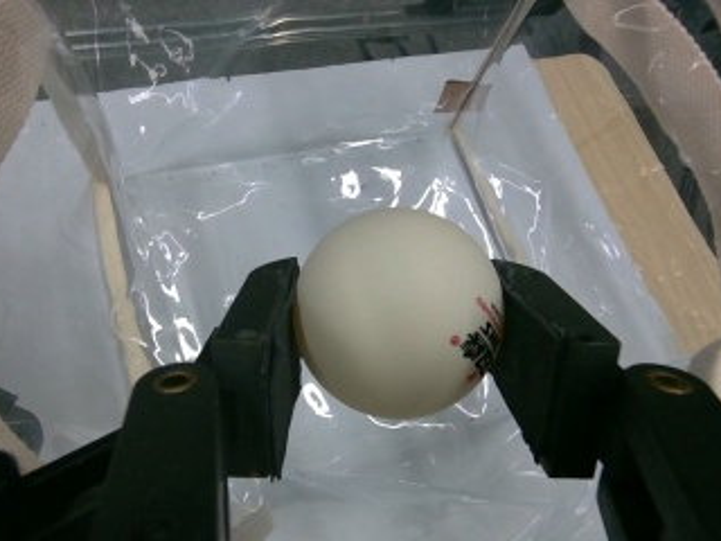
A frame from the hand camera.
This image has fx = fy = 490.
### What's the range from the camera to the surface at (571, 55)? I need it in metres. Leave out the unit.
0.423

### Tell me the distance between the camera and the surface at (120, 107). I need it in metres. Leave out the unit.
0.310

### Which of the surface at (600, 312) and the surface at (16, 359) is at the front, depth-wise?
surface at (16, 359)

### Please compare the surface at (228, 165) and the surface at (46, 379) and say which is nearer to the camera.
surface at (46, 379)

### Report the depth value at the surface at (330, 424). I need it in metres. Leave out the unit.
0.270

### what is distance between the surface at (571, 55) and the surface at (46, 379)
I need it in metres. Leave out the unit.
0.456

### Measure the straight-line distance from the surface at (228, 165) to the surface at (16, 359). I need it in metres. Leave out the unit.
0.160

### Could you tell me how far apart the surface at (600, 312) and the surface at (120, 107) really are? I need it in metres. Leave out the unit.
0.343

